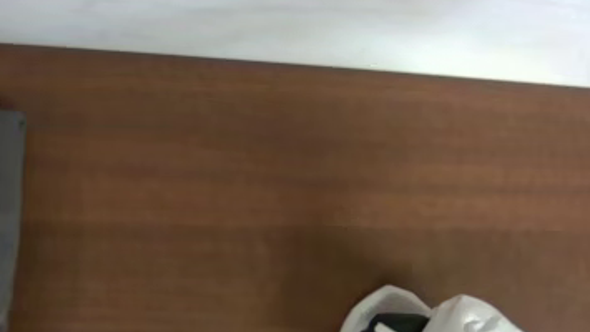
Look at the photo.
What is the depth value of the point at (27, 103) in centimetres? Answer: 43.5
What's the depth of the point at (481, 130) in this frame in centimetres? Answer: 51.6
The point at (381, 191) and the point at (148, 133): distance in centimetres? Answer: 20.5
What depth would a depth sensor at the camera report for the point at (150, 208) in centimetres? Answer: 42.9
